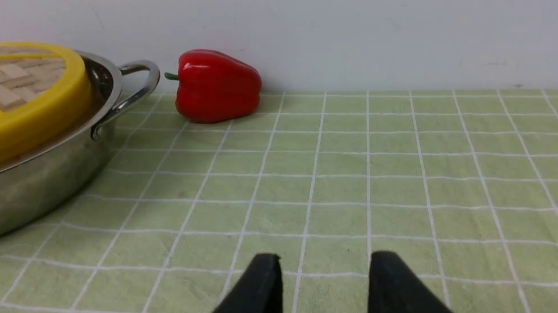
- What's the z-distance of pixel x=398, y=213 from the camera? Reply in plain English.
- The camera is 358 mm from pixel x=398, y=213.
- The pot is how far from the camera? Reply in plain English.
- 343 mm, roughly.
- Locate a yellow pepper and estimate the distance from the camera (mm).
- I don't see any yellow pepper in this image.
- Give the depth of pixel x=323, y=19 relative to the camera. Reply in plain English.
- 526 mm, roughly.
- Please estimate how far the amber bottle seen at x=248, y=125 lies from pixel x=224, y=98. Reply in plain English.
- I don't see the amber bottle anywhere in the frame.
